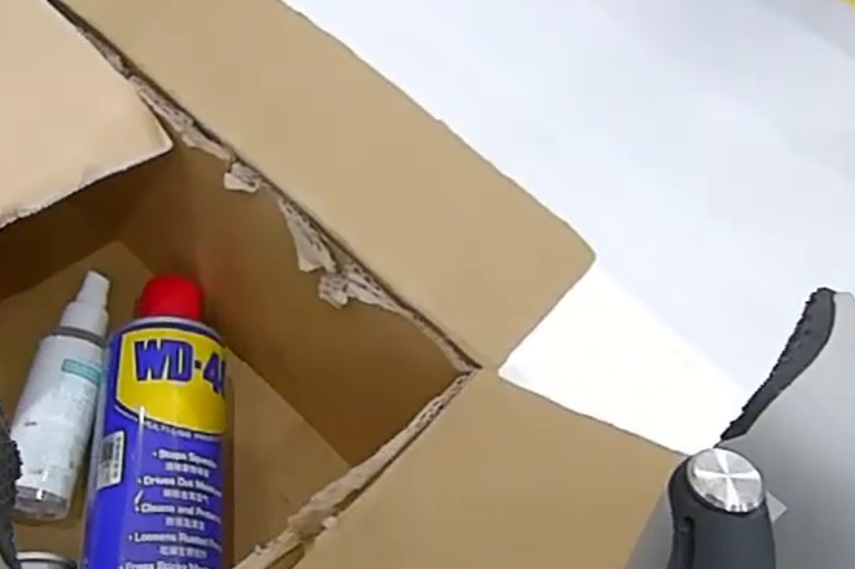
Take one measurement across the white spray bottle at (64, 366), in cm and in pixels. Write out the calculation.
True size ≈ 13.1 cm
Edges: (34, 519), (82, 283)
Size in the image = √((82 − 34)² + (519 − 283)²) = 241 px
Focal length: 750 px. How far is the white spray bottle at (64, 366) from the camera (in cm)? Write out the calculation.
Distance = focal length × true size ÷ size in the image = 750 × 13.1 ÷ 241 = 40.8 cm
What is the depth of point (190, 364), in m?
0.378
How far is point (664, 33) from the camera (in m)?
1.973
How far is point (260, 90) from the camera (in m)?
0.362
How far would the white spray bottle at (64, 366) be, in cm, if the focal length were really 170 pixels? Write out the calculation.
Distance = focal length × true size ÷ size in the image = 170 × 13.1 ÷ 241 = 9.2 cm
